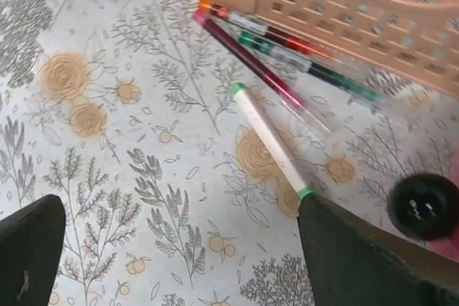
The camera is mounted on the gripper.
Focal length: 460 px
How much farther forward along the approach axis is the marker at column 245, row 100 than the fingertips? (in m) 0.164
Left/right offset of the marker at column 245, row 100 with respect to the end effector? (in m) 0.047 to the right
